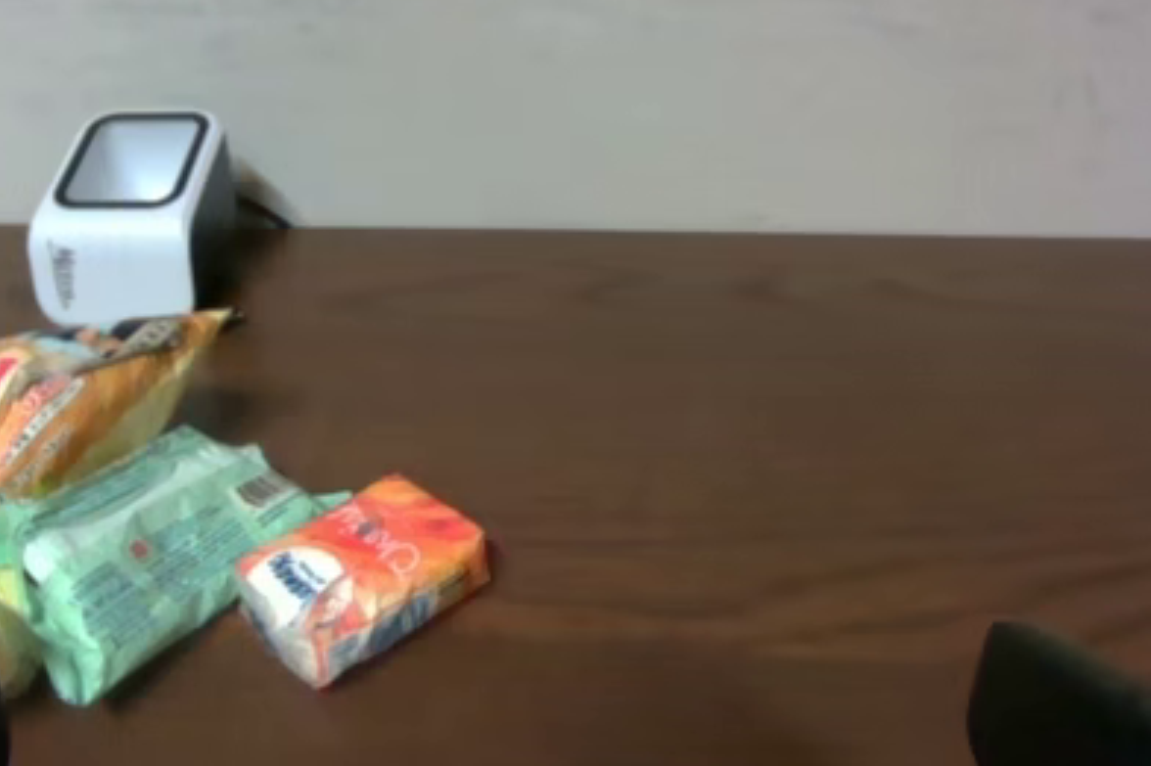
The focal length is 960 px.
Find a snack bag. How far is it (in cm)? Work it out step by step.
Position in the image: (347, 582)
Edges: (264, 633), (461, 516)
Apparent size = sqrt((461 - 264)^2 + (633 - 516)^2) = 229 px
Actual size: about 7.5 cm
Depth = focal length * actual size / apparent size = 960 * 7.5 / 229 = 31.4 cm
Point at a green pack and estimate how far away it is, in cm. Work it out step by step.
Position in the image: (127, 544)
Edges: (28, 617), (261, 452)
Apparent size = sqrt((261 - 28)^2 + (617 - 452)^2) = 286 px
Actual size: about 9.7 cm
Depth = focal length * actual size / apparent size = 960 * 9.7 / 286 = 32.6 cm
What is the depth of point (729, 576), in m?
0.336
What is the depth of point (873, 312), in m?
0.499
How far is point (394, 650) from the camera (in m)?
0.312
